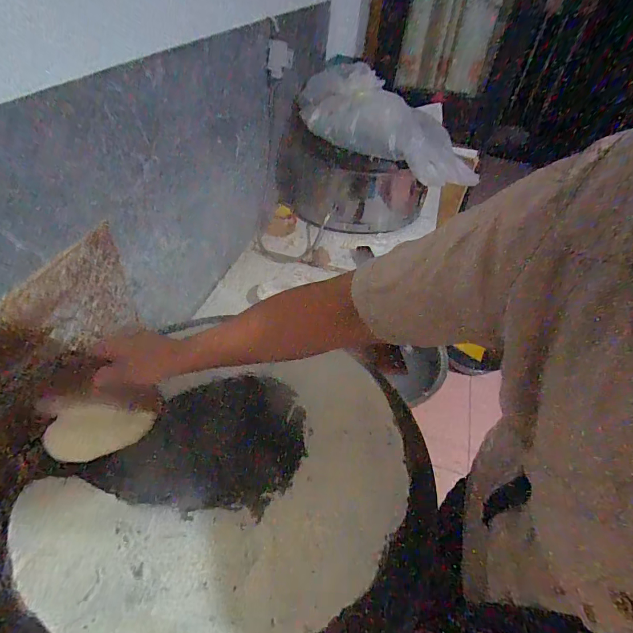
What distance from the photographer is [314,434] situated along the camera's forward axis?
1.789 ft

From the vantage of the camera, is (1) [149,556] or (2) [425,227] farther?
(2) [425,227]

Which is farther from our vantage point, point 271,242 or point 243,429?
point 271,242

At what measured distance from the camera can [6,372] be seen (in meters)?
0.532

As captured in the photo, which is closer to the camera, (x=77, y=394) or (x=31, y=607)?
(x=31, y=607)

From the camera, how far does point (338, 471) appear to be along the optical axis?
523 millimetres

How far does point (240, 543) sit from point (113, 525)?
148 millimetres

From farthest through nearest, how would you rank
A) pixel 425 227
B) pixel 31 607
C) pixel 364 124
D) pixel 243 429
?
pixel 425 227 → pixel 364 124 → pixel 243 429 → pixel 31 607

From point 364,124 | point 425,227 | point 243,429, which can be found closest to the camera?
point 243,429

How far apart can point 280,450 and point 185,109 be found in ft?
2.457

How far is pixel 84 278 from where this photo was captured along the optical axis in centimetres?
65.0

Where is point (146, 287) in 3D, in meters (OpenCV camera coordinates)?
(-0.372, -0.063, 0.843)

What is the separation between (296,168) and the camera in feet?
4.112

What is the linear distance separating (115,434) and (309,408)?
26.2cm

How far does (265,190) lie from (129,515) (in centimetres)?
106.0

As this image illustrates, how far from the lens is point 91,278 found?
66.5 centimetres

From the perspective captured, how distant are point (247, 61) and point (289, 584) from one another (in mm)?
1068

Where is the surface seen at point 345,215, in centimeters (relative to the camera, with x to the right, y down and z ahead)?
(10.3, -35.3, 134.9)

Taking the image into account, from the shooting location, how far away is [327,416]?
0.563 metres

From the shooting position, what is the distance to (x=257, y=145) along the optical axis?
3.937ft

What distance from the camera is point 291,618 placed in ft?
1.304

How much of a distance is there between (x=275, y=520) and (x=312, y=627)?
0.111m

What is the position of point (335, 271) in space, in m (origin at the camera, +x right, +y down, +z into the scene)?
(0.059, -0.143, 1.215)
